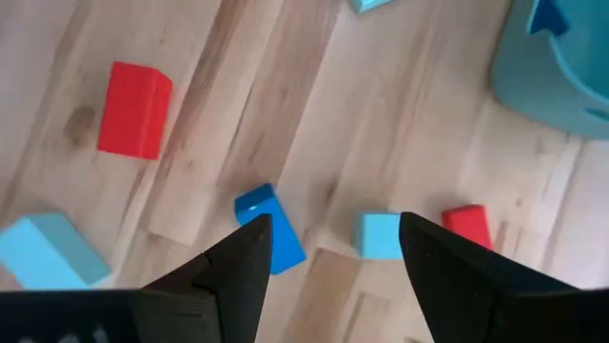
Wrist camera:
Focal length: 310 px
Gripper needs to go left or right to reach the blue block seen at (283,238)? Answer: Left.
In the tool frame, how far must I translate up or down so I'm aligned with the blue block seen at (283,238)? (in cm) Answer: Move the gripper 6.8 cm down.
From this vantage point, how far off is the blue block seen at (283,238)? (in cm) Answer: That's 22.4 cm.
